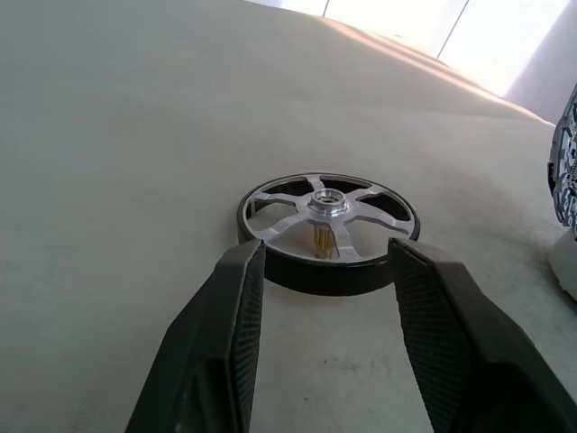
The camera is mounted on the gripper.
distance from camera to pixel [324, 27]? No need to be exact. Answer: Its depth is about 779 millimeters.
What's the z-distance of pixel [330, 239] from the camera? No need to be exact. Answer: I'd estimate 161 millimeters.
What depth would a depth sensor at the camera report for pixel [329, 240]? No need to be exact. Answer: Roughly 162 millimeters from the viewpoint.
